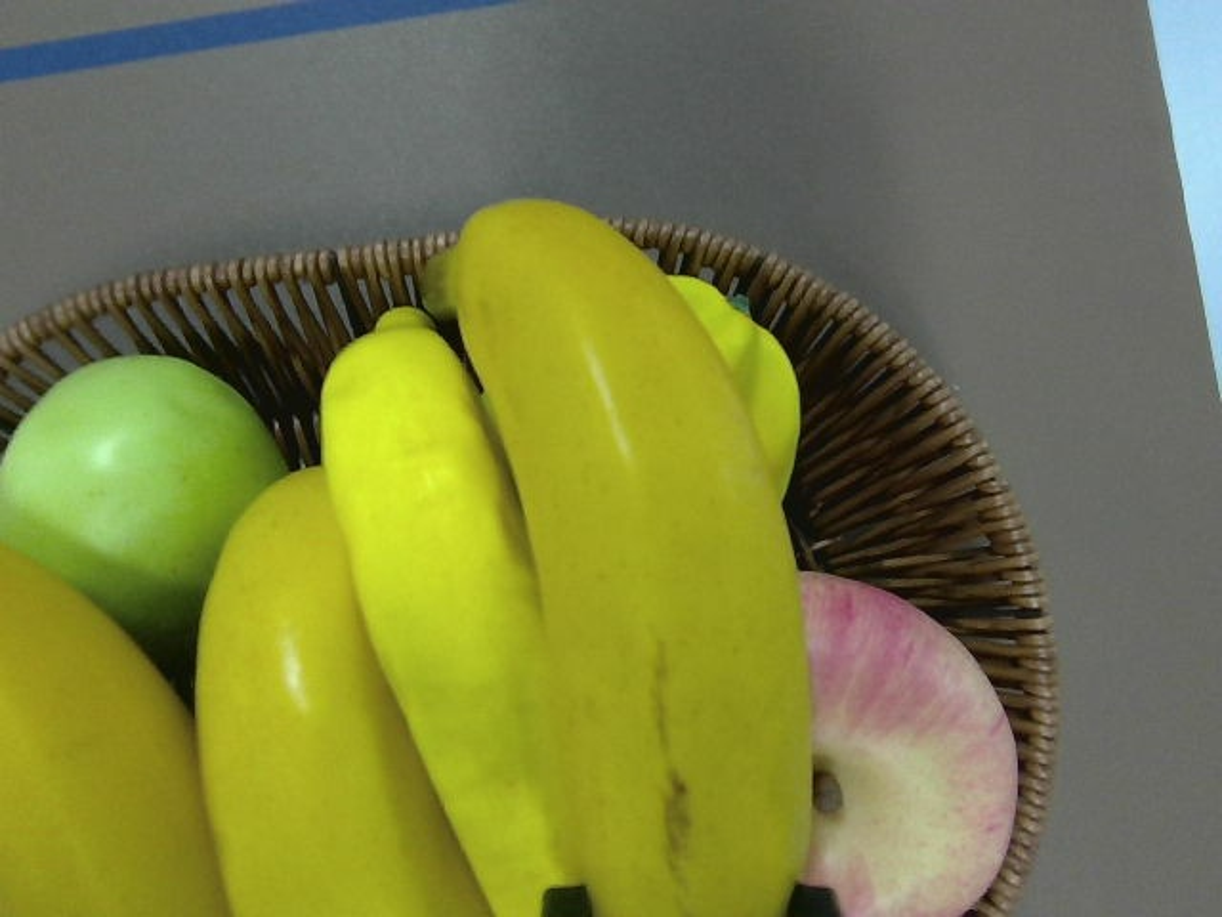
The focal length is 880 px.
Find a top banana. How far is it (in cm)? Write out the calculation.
Pixel: (655, 524)
Opposite edges: (541, 583), (783, 524)
Size in pixels = √((783 − 541)² + (583 − 524)²) = 249 px
Physical size ≈ 3.2 cm
Depth = focal length × physical size / size in pixels = 880 × 3.2 / 249 = 11.3 cm
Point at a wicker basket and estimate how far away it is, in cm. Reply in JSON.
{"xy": [902, 505], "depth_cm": 24.6}
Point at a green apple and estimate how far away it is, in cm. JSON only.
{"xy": [134, 469], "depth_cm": 19.1}
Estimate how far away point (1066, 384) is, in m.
0.269
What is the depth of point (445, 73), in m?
0.271
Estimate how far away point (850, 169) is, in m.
0.271
